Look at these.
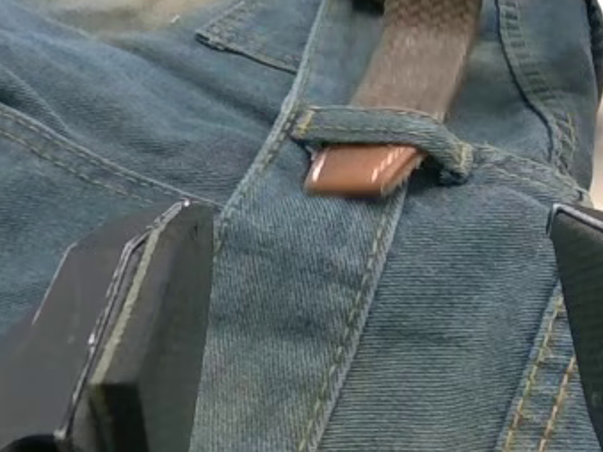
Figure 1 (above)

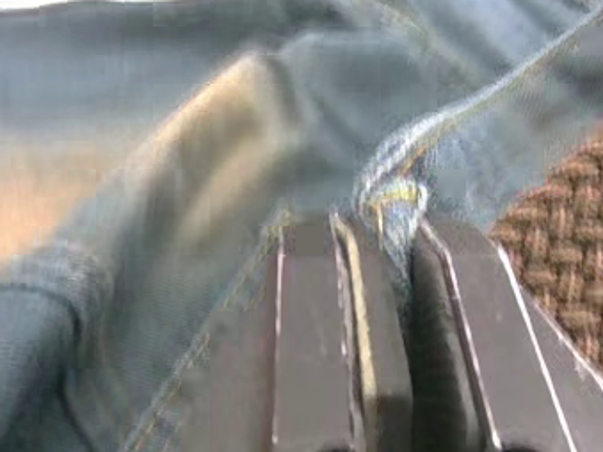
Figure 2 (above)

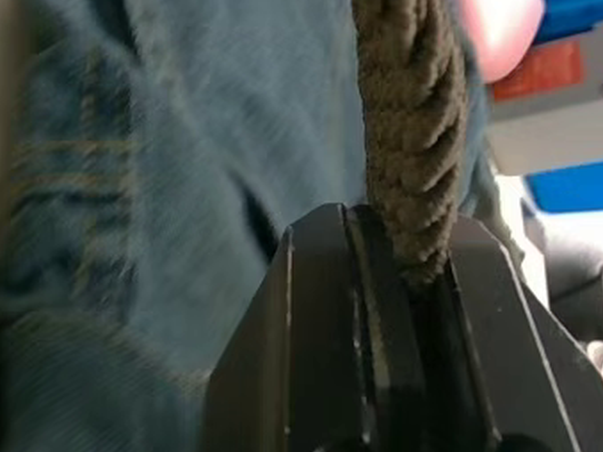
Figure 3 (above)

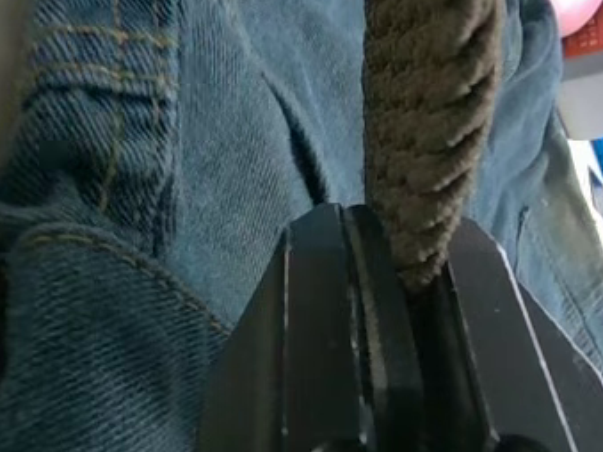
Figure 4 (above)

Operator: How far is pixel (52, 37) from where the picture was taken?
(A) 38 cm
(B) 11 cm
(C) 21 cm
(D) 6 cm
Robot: B
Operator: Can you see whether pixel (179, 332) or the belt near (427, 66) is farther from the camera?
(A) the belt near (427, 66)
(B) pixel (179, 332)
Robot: B
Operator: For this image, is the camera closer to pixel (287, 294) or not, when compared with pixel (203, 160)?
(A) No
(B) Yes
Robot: B
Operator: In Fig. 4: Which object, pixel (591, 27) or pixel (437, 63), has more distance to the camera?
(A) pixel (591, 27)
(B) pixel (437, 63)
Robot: A
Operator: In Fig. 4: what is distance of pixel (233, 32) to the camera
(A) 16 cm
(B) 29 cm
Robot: A
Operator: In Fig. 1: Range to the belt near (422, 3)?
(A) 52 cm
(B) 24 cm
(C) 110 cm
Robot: B
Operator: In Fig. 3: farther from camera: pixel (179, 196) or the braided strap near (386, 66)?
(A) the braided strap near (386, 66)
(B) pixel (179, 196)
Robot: B
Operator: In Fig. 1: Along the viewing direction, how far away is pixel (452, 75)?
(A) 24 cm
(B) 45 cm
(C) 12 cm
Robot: A
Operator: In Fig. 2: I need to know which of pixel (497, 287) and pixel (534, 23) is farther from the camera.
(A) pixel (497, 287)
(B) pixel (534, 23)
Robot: B
